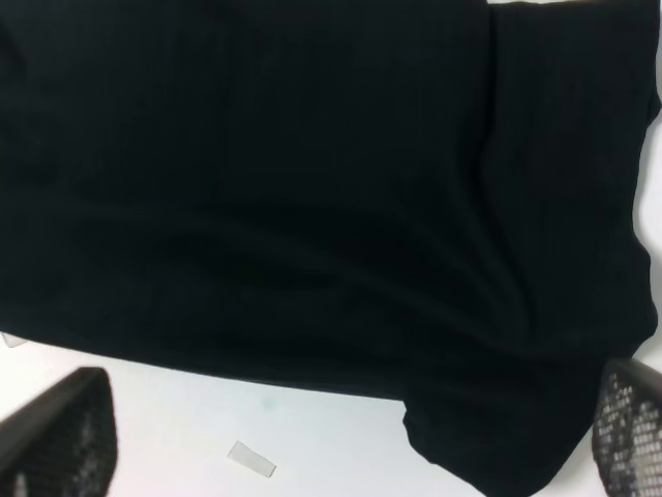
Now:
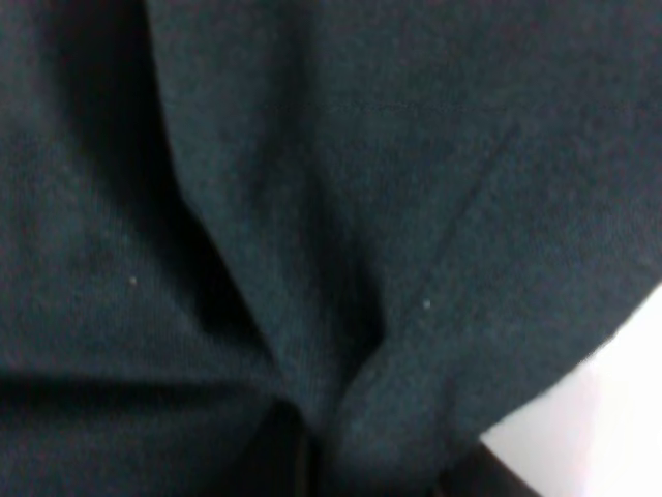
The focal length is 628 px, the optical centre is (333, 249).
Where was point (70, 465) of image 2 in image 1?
on the gripper
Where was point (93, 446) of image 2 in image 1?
on the gripper
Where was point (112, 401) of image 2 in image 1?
on the gripper
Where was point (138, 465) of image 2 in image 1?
on the gripper
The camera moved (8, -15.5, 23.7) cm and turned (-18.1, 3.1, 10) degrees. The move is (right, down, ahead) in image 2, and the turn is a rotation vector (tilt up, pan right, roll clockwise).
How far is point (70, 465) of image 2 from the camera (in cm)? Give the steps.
In image 1: it moves with the camera, so can't triangulate
Depth ≈ 8.4 cm
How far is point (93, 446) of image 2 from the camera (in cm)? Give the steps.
In image 1: it moves with the camera, so can't triangulate
Depth ≈ 8.9 cm
